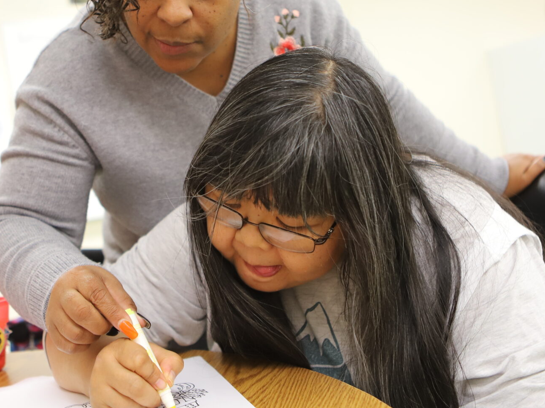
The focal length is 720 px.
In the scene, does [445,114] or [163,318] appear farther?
[445,114]

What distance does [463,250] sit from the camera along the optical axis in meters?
0.87

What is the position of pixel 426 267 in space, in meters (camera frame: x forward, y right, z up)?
(0.87, 0.18, -0.07)

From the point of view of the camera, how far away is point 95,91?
3.92 feet

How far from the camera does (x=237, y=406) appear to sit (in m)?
0.82

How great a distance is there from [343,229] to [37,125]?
0.59 metres

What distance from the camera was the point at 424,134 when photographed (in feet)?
4.32

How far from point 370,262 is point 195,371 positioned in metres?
0.30

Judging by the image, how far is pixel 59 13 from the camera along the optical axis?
3.79 m

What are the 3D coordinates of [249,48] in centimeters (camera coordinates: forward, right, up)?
(126, -4, 28)

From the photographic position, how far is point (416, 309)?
0.85 m

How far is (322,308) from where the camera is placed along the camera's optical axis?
1.02 m

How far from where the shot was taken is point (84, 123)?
1178 millimetres

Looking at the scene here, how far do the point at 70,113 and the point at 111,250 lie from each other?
1.28 ft

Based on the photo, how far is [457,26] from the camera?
5535 mm

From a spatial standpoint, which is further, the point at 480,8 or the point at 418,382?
the point at 480,8

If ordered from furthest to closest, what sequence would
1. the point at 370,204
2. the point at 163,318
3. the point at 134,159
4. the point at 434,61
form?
the point at 434,61, the point at 134,159, the point at 163,318, the point at 370,204

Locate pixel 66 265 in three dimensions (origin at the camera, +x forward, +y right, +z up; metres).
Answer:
(0.97, -0.28, -0.08)

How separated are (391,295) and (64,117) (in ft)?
2.09

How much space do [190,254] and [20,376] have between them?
1.23 ft

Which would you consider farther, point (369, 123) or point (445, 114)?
point (445, 114)

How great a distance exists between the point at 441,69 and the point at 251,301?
188 inches

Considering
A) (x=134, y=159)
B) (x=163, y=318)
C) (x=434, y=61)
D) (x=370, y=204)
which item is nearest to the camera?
(x=370, y=204)
